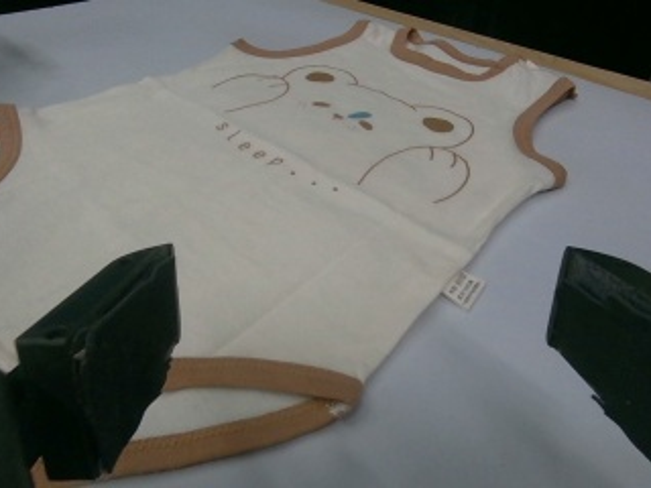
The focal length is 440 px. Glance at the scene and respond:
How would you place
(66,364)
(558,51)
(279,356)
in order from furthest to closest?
(558,51), (279,356), (66,364)

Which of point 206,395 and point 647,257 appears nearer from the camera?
point 206,395

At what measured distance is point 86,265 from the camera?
0.195 m

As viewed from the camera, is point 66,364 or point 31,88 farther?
point 31,88

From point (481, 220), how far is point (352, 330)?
97 millimetres

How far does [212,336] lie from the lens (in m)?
0.169

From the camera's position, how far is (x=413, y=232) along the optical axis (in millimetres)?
216

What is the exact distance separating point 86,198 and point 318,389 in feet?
0.540

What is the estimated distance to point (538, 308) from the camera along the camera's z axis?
0.607ft

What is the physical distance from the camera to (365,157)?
0.267 m

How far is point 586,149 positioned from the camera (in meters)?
0.283

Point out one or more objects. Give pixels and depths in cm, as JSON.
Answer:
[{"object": "small white side label", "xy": [464, 287], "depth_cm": 19.2}]

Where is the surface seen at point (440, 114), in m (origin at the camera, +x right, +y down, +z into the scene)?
(0.081, -0.091, 0.312)

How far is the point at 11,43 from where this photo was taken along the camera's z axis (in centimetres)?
40.3

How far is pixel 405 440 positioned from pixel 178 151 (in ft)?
0.681

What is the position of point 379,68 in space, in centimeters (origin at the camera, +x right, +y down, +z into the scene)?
(4.5, -14.8, 37.2)

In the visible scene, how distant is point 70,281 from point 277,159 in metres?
0.129

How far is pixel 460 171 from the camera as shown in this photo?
0.848 feet
